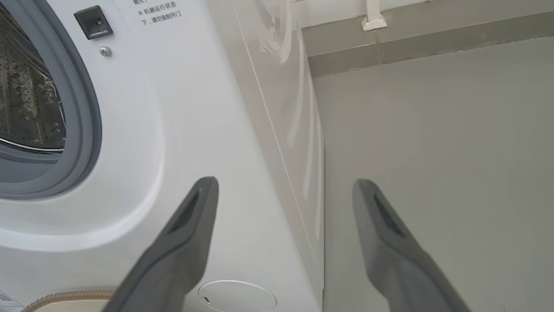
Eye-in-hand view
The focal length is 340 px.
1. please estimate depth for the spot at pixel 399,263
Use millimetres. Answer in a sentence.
The spot at pixel 399,263 is at a depth of 78 mm.
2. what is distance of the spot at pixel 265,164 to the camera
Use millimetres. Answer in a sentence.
Measured from the camera, the spot at pixel 265,164 is 295 mm away.
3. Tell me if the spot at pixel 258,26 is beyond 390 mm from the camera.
no
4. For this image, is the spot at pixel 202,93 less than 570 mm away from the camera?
yes
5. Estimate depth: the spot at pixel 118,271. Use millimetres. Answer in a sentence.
From the lens, the spot at pixel 118,271 is about 445 mm away.
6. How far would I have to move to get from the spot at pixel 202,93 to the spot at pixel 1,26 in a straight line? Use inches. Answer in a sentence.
Measured in 3D, the distance from the spot at pixel 202,93 to the spot at pixel 1,26 is 23.0 in.
